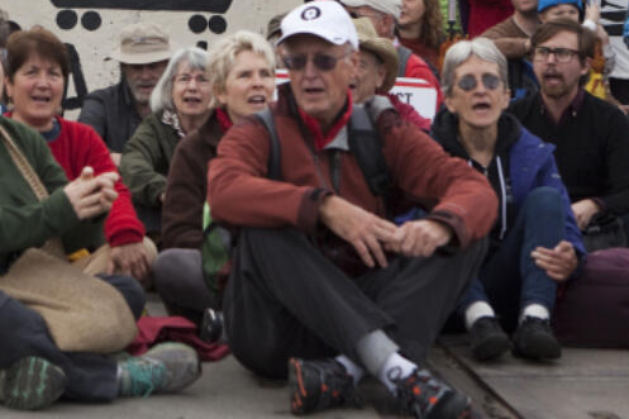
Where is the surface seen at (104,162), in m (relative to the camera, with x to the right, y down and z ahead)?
(-0.74, -0.16, 5.30)

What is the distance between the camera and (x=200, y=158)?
550 centimetres

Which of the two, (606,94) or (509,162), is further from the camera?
(606,94)

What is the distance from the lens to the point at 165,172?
6457mm

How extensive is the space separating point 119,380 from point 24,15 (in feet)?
14.9

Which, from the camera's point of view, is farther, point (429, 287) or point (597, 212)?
point (597, 212)

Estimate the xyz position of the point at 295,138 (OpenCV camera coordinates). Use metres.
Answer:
(-0.06, -0.22, 4.63)

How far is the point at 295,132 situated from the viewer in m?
4.64

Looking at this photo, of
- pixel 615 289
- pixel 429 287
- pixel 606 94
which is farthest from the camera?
pixel 606 94

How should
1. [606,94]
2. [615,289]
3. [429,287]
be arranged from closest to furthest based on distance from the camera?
[429,287]
[615,289]
[606,94]

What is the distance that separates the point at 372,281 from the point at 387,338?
0.99ft

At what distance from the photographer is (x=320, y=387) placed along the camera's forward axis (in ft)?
14.4

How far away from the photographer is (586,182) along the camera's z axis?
20.3ft

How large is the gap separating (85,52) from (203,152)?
328cm

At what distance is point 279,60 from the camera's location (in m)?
6.36

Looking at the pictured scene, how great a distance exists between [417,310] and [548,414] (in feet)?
1.53

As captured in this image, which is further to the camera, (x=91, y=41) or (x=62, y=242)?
(x=91, y=41)

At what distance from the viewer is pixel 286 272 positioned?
4489mm

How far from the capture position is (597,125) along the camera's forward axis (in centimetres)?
613

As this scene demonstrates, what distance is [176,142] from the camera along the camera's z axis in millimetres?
6386

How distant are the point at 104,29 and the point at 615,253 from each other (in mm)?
3968

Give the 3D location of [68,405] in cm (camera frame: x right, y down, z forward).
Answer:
(-72, 58, 443)

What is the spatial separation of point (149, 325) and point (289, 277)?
0.76 metres
